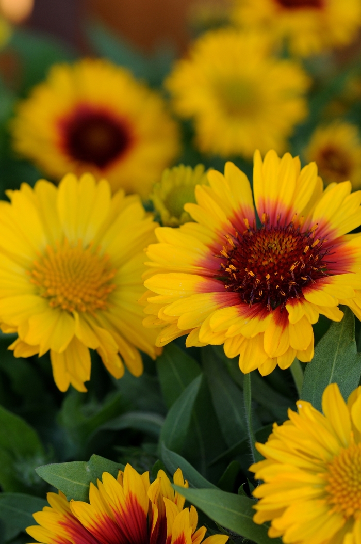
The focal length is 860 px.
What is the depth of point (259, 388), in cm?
28.3
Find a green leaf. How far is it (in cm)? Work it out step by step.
Location: (225, 398)
Edges: (208, 346), (238, 441)
Size in the image = √((238 − 208)² + (441 − 346)²) = 100 px
True size ≈ 3.3 cm
Distance from the camera = focal length × true size ÷ size in the image = 860 × 3.3 ÷ 100 = 28.4 cm
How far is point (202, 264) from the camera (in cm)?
26.9
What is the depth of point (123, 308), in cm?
29.5
